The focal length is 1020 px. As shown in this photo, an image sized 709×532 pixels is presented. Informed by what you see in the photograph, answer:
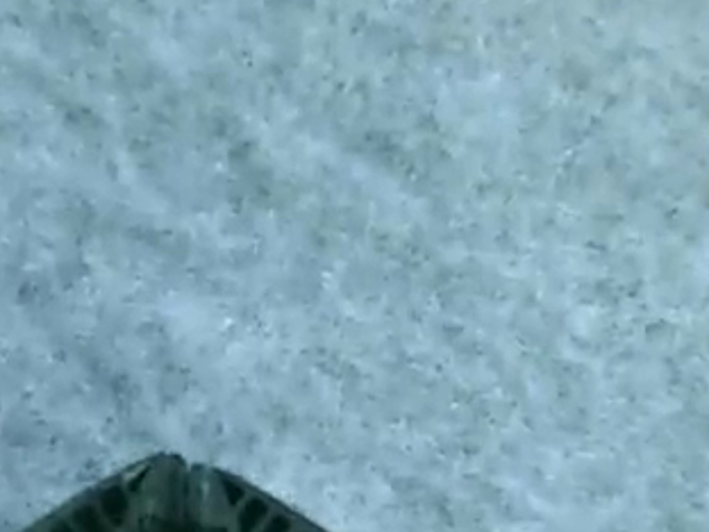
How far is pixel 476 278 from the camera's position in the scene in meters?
0.166

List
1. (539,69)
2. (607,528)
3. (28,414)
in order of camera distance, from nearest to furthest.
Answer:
(28,414)
(607,528)
(539,69)

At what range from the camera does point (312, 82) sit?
0.551 ft

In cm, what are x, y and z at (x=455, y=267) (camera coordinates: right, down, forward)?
(1.6, 0.0, 16.6)

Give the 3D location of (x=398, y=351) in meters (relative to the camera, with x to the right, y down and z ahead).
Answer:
(0.007, 0.013, 0.159)

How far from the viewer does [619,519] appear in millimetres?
161

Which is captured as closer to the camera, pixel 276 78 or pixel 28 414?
pixel 28 414

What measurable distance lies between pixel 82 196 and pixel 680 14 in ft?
0.373

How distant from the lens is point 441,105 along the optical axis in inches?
6.84

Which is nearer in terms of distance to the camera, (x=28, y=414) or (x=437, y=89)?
(x=28, y=414)

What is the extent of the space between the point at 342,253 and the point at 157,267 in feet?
0.095

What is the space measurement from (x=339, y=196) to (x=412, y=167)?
0.046 feet

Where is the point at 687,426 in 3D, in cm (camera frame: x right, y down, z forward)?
(5.3, 2.6, 16.9)

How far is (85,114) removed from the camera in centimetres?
15.5

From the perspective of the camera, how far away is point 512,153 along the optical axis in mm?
175

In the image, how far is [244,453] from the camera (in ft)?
0.482

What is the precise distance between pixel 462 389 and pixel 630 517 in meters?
0.032

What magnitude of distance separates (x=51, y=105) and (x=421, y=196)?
60mm

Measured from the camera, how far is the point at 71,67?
6.15 inches

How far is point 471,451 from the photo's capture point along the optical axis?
0.517 ft

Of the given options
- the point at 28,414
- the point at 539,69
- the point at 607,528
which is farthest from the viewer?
the point at 539,69

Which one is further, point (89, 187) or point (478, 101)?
point (478, 101)

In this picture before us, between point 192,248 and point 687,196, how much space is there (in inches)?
3.41
